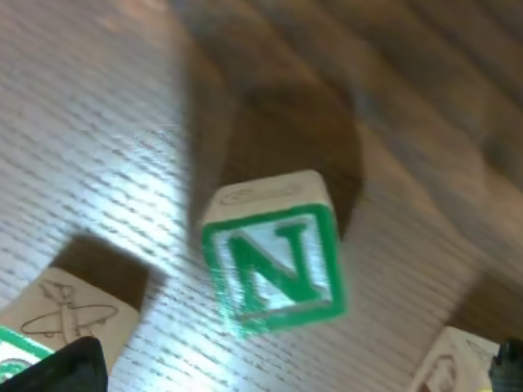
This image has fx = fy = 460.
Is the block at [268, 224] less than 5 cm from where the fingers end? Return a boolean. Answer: true
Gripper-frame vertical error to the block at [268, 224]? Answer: 2.5 cm up
